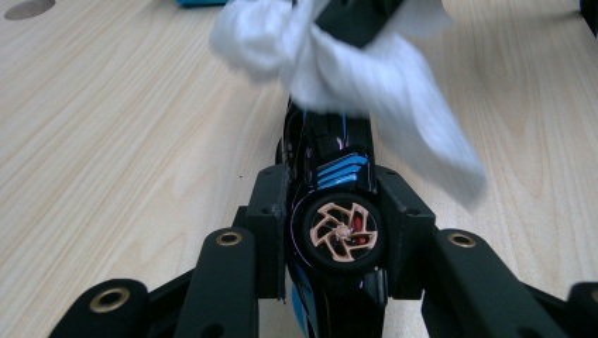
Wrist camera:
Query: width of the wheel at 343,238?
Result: 0.021 meters
